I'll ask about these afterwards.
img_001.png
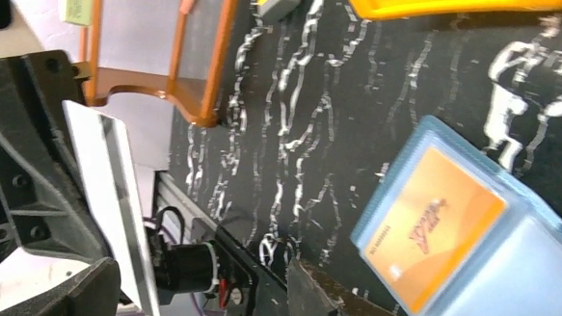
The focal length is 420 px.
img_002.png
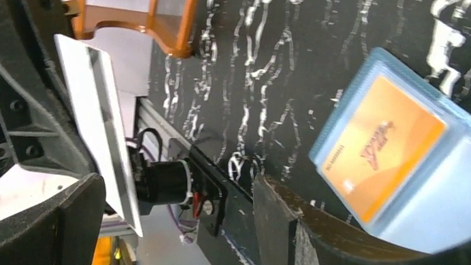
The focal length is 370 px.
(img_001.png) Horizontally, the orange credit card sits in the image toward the right.
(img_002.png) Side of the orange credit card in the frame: right.
